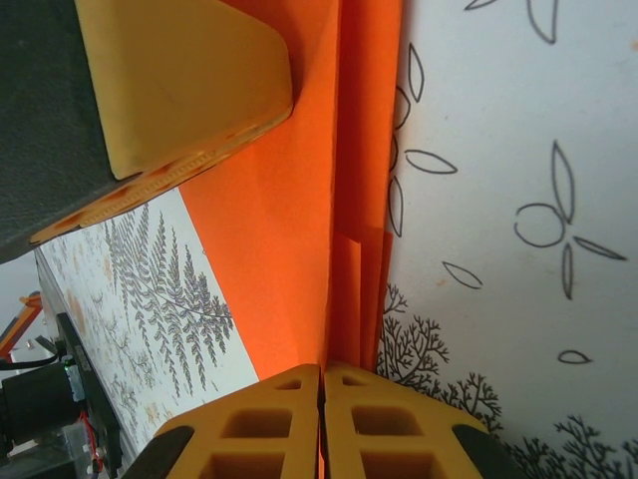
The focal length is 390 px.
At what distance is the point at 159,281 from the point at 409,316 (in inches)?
5.57

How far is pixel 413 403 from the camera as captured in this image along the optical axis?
0.071m

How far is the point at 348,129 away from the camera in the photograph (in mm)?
76

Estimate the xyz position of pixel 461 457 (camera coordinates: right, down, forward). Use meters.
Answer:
(0.020, 0.031, 0.056)

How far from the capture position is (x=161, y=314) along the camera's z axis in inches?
7.47

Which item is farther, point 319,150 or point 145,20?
point 319,150

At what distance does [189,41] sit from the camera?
2.58 inches

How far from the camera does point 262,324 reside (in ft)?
0.373

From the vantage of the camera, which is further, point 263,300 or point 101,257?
point 101,257

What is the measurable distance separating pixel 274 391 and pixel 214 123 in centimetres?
5.2

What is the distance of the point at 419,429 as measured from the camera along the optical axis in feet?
0.213

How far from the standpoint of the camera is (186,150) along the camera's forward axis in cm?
6.8

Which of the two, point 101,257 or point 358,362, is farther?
point 101,257

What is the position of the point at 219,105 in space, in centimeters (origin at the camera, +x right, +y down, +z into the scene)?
(-1.8, -2.4, 7.0)

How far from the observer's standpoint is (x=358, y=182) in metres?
0.077

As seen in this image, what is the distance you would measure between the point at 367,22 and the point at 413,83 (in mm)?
14

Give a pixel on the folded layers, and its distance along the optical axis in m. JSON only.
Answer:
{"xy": [289, 230], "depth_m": 0.094}

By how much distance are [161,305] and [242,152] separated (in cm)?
11.4
